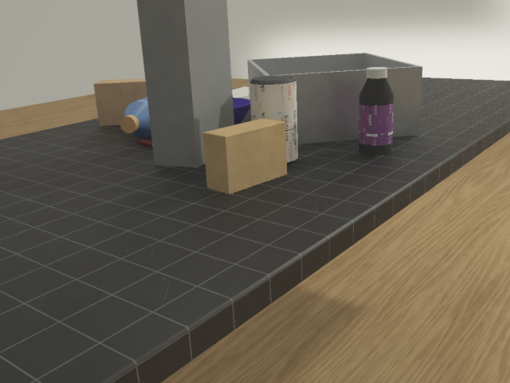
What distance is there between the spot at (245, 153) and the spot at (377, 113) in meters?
0.231
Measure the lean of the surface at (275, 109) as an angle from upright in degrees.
0
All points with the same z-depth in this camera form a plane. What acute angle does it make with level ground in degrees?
72
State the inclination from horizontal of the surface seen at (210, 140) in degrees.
90
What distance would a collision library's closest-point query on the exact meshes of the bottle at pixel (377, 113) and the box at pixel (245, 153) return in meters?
0.149
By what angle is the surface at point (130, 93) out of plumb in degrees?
0
